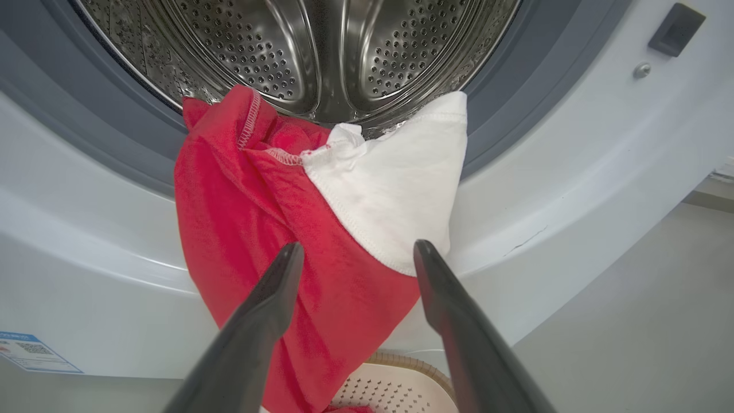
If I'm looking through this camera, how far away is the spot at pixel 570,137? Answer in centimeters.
18.8 cm
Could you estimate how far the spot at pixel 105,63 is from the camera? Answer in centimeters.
18.1 cm
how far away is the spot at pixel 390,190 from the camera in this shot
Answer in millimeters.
165 mm
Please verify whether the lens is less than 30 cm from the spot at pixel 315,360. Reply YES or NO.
YES
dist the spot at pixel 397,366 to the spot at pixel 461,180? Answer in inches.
10.1 in
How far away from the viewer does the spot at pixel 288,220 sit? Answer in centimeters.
16.9 cm
